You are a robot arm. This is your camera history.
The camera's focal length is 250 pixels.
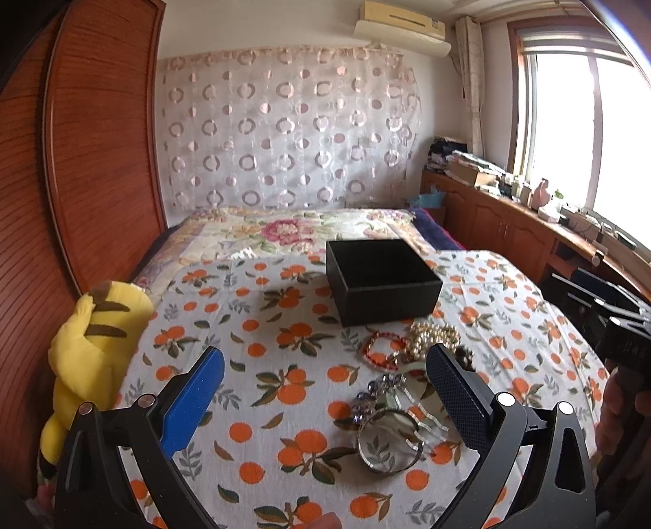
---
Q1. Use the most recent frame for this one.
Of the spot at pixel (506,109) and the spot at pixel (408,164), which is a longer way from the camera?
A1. The more distant is the spot at pixel (408,164).

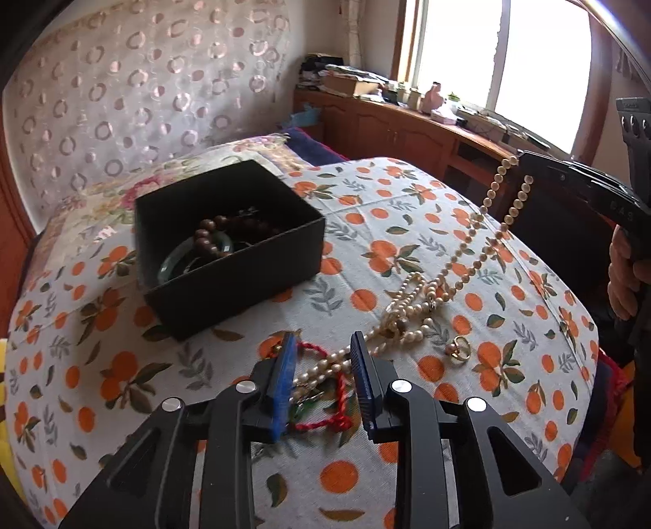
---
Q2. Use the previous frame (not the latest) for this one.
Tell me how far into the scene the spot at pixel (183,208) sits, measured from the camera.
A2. 76.8 inches from the camera.

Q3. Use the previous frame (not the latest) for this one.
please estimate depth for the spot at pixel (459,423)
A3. Estimated at 2.7 inches.

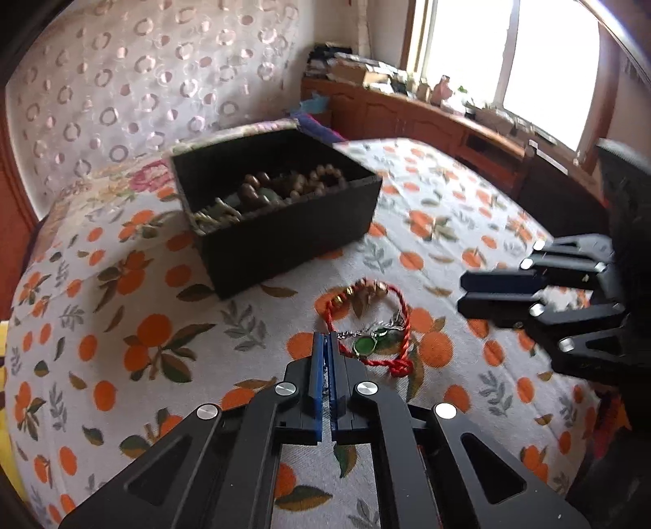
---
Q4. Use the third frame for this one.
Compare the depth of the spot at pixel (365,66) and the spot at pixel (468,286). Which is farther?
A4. The spot at pixel (365,66) is deeper.

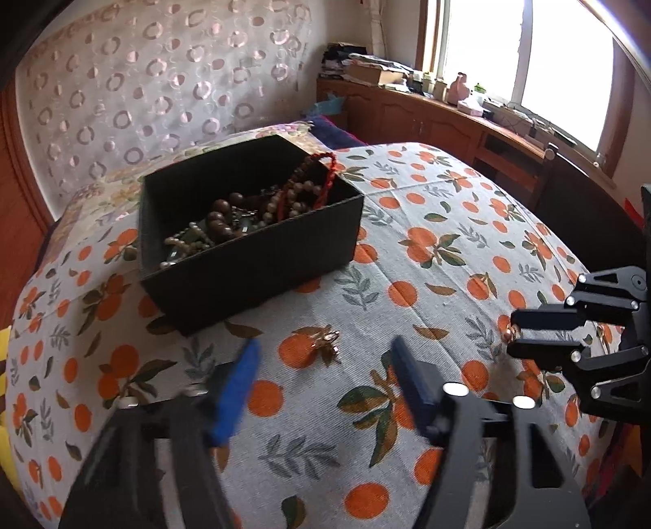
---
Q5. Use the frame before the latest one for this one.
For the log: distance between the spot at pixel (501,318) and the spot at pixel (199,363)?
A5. Looks like 6.7 inches.

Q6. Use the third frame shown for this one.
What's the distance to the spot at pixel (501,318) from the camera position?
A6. Its depth is about 4.4 inches.

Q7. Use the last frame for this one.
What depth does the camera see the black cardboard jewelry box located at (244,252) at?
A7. It's about 4.5 inches away.

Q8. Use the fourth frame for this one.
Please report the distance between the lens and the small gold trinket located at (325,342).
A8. It's roughly 5.5 inches from the lens.

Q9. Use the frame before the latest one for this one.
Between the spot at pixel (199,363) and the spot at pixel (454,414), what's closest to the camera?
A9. Pretty sure it's the spot at pixel (454,414).

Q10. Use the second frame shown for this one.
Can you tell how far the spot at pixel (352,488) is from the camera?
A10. About 4.1 inches.

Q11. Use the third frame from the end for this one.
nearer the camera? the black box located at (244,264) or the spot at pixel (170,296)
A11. Should be the spot at pixel (170,296).

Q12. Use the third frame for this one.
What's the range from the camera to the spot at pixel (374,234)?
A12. I'd estimate 8.2 inches.

